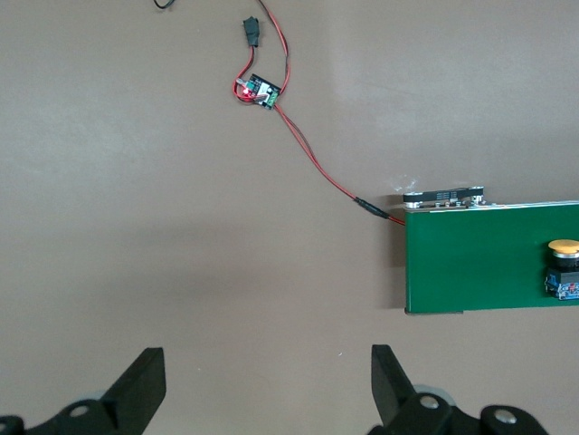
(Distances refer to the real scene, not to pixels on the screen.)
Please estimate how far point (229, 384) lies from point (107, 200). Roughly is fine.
Roughly 38 cm.
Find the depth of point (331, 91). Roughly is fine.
Roughly 53 cm.
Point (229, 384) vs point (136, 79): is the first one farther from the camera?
Yes.
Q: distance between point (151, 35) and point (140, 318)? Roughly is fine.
Roughly 46 cm.
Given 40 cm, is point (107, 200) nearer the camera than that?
No.
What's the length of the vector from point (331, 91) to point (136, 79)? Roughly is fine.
Roughly 30 cm.
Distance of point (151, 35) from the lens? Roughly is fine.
Roughly 52 cm.
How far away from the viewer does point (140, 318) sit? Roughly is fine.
Roughly 60 cm.
